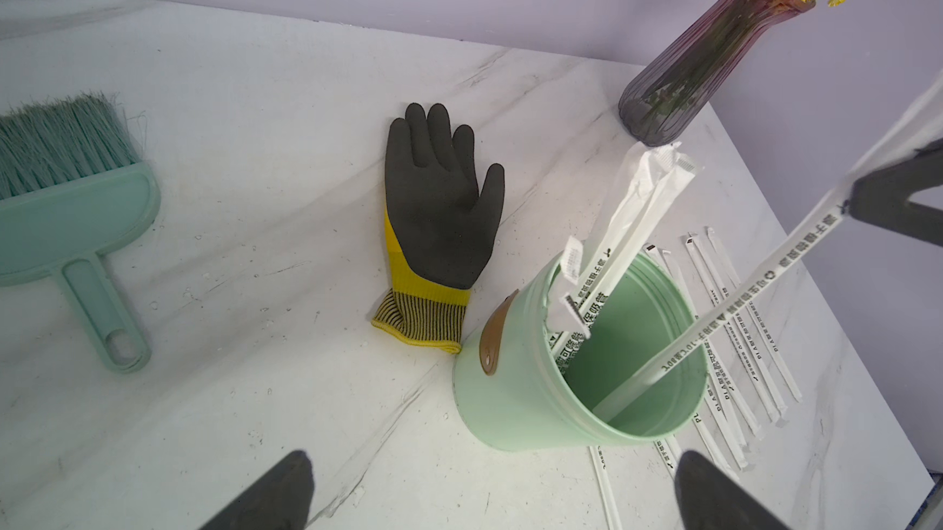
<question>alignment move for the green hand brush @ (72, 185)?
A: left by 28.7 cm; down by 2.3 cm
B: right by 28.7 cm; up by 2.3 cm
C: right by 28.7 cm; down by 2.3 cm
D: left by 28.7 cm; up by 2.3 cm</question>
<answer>D: left by 28.7 cm; up by 2.3 cm</answer>
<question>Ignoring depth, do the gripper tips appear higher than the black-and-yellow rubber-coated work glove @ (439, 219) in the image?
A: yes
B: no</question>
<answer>B: no</answer>
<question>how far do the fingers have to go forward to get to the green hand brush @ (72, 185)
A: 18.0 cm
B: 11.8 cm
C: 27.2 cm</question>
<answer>A: 18.0 cm</answer>
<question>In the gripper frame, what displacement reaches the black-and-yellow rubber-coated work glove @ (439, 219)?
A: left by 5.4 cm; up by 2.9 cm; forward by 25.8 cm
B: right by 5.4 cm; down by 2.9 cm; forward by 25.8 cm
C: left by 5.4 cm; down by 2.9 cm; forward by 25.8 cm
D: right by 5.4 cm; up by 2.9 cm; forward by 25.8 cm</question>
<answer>C: left by 5.4 cm; down by 2.9 cm; forward by 25.8 cm</answer>
